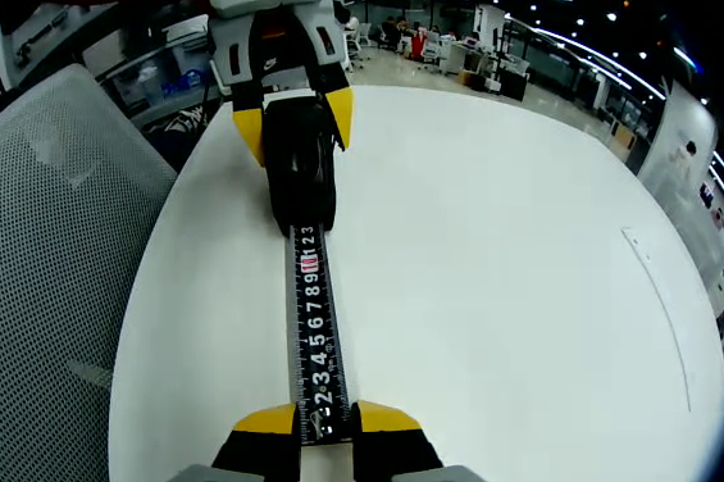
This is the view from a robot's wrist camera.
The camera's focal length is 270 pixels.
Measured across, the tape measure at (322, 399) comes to 24 mm.
